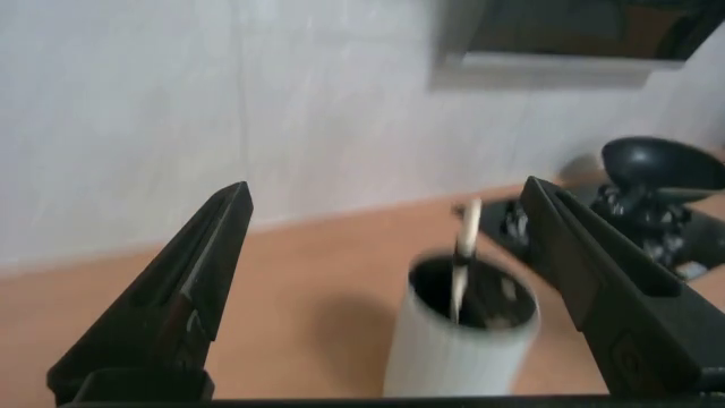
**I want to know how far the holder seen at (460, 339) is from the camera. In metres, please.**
Looks like 0.327 m.

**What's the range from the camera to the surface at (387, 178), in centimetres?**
93.4 cm.

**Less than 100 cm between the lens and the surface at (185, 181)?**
yep

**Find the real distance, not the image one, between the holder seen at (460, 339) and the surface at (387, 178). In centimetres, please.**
roughly 63.7 cm

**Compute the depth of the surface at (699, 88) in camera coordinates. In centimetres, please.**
138.8 cm or so.

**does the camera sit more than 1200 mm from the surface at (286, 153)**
nope

